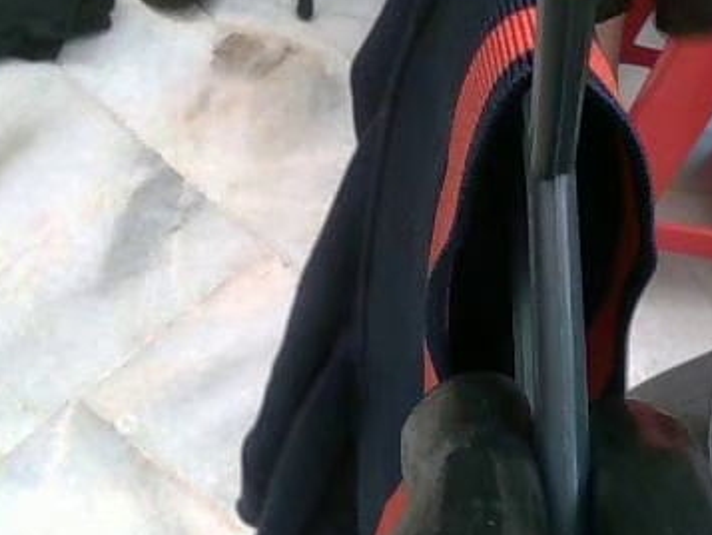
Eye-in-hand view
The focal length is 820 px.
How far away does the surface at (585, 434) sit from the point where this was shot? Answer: 7.2 cm.
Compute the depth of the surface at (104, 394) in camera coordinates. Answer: 90.7 cm.
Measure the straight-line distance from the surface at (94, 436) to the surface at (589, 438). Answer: 87.3 cm.
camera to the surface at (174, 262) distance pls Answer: 100.6 cm.
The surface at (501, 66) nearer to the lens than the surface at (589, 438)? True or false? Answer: False.
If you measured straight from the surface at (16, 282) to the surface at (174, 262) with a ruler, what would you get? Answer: 17.1 cm.
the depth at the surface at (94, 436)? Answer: 87.9 cm.
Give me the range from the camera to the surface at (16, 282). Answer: 97.8 cm.
